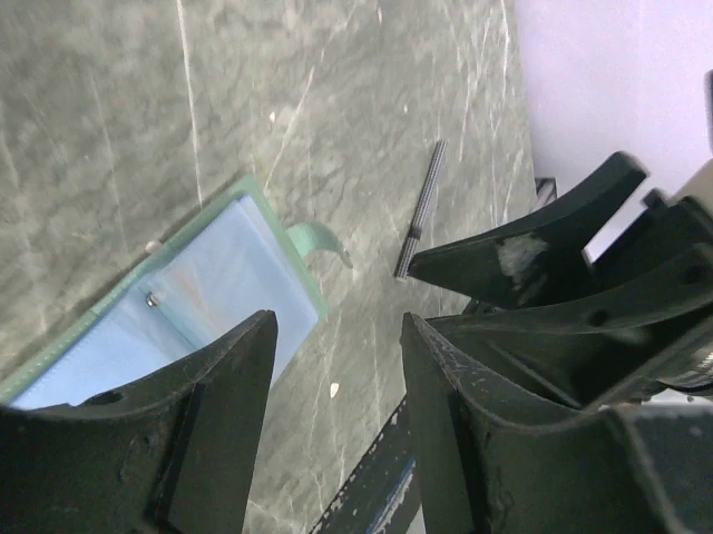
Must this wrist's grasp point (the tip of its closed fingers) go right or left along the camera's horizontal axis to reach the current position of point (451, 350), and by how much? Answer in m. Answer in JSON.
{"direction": "right", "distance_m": 0.022}

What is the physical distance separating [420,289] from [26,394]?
28.4 cm

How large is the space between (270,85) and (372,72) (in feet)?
0.313

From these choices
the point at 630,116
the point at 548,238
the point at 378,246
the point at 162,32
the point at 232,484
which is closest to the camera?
the point at 232,484

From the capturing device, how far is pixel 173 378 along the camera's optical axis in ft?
0.287

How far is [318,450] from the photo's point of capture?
295mm

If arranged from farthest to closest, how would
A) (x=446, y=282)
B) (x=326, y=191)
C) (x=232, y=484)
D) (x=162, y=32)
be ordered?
(x=326, y=191) > (x=446, y=282) > (x=162, y=32) > (x=232, y=484)

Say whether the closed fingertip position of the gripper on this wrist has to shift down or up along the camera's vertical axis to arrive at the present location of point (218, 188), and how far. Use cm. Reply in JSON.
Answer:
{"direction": "up", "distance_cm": 6.0}

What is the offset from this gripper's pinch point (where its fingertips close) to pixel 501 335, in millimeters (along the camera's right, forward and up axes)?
(60, 33, -9)

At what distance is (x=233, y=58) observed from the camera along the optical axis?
0.720 feet

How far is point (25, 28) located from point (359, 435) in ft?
0.986

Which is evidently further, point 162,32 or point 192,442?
point 162,32

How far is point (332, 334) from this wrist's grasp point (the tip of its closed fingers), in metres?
0.150

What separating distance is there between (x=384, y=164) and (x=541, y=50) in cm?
35.8

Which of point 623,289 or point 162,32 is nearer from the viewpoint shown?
point 623,289

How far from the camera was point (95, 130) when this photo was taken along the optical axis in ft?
0.573

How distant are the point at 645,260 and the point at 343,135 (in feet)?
0.612

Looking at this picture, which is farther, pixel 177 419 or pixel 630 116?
pixel 630 116

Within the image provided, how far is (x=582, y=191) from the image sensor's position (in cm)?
21.3

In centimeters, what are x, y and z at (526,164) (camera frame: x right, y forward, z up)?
(21.6, 54.9, 13.4)

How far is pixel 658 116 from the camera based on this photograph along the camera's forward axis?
1.662 feet

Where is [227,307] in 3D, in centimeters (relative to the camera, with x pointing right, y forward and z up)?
(-6.7, 22.8, -2.0)

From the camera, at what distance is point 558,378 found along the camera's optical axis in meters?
0.188

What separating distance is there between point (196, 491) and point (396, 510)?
0.345 m

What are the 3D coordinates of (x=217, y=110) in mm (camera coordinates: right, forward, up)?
(-68, 216, 79)

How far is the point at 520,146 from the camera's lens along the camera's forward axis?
530 millimetres

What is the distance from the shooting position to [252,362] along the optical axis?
0.115m
